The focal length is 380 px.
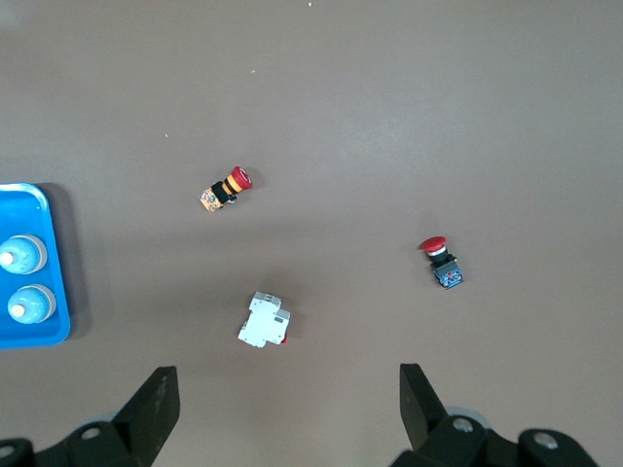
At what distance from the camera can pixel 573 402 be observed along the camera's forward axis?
0.641 metres

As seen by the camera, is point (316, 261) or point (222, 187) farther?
point (316, 261)

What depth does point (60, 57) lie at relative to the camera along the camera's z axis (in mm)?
570

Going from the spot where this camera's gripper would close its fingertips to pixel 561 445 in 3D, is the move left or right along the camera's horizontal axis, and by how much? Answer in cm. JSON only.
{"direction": "right", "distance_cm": 7.2}

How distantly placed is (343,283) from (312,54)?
35.7 centimetres

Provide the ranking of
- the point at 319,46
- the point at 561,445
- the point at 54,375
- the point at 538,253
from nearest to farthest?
the point at 561,445 → the point at 319,46 → the point at 538,253 → the point at 54,375

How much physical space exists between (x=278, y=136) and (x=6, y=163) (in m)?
0.440

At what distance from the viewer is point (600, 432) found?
64.8 cm

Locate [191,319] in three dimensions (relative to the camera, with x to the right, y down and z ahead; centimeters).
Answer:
(-20.6, 14.2, 63.2)

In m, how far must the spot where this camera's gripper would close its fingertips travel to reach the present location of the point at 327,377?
0.515

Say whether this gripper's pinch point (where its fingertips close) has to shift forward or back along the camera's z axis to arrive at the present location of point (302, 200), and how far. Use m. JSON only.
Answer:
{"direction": "forward", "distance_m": 0.433}

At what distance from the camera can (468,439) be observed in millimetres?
98

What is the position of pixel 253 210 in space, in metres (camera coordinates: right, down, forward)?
(-0.096, -0.039, 0.601)

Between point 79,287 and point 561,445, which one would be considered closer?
point 561,445

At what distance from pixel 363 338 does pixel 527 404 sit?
30.9cm

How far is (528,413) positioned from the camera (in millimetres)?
646

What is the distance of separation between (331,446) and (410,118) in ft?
1.876

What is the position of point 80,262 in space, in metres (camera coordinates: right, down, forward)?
(-0.387, 0.045, 0.620)

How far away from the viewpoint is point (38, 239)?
601mm

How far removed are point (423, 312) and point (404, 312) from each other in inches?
1.27

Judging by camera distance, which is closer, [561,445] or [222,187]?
[561,445]

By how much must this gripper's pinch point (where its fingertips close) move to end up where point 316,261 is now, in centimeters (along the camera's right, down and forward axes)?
(1.6, -1.7, 44.8)

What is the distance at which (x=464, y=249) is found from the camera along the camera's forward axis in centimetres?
60.3

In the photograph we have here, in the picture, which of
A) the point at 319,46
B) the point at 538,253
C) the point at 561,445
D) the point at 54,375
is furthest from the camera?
the point at 54,375

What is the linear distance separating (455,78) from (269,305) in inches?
17.64

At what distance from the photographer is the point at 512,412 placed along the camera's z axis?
64.6cm

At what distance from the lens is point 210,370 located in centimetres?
64.5
